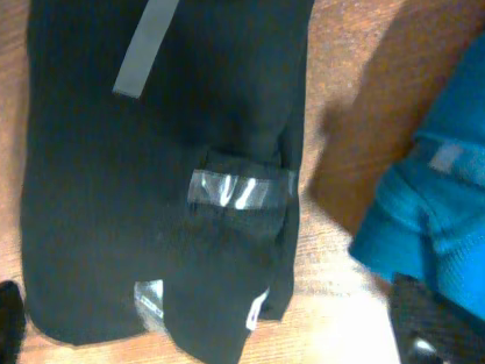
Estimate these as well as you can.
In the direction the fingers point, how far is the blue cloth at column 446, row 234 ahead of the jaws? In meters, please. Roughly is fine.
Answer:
Still 0.05 m.
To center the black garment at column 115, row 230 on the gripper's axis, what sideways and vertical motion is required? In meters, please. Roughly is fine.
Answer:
Move 0.03 m left and 0.03 m down.
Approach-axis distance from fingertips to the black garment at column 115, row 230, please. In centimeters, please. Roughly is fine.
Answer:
That'd be 7 cm.
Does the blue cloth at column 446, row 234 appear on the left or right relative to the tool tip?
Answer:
The blue cloth at column 446, row 234? right.
